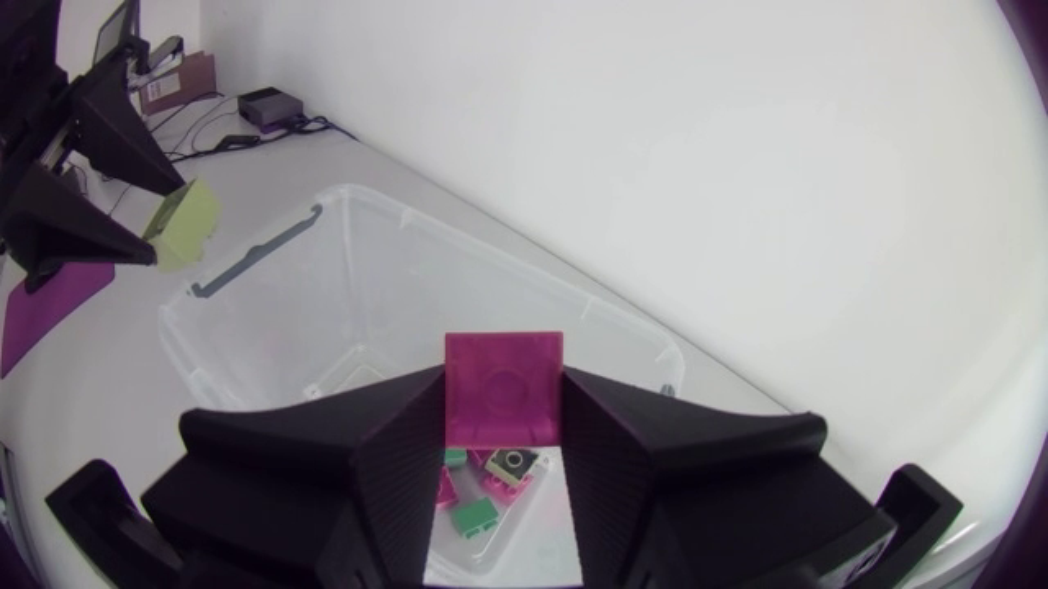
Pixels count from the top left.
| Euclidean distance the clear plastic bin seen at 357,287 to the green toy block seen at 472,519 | 21.6 cm |
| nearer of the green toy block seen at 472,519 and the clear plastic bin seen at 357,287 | The green toy block |
